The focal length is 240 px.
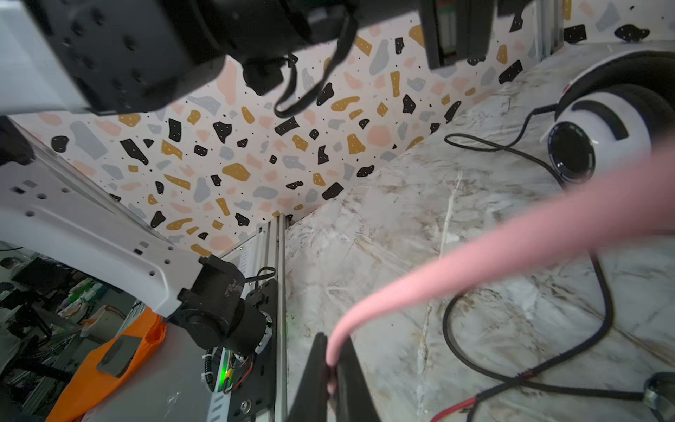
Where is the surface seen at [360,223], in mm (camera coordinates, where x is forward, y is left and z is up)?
(447, -53, -26)

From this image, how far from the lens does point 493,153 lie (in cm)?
39.0

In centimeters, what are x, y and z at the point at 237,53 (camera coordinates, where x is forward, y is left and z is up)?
(12.4, 5.0, 7.6)

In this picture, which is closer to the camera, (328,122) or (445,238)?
(445,238)

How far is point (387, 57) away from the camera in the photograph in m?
0.509

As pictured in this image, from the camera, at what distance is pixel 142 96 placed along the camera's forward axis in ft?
0.388

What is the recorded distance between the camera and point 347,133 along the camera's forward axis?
0.573m

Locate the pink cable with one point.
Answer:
[475, 269]

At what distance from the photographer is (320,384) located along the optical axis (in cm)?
6.7

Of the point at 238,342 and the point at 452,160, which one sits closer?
the point at 238,342

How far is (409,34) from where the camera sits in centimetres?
49.5

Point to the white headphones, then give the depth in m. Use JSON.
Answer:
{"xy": [602, 127], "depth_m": 0.223}

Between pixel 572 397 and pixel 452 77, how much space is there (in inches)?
22.37

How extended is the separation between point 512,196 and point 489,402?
0.236m

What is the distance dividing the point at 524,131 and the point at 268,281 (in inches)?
20.06

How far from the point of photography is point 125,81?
0.370 feet

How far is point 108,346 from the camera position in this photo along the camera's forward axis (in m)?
0.620

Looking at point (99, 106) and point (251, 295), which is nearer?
point (99, 106)

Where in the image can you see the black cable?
(609, 304)
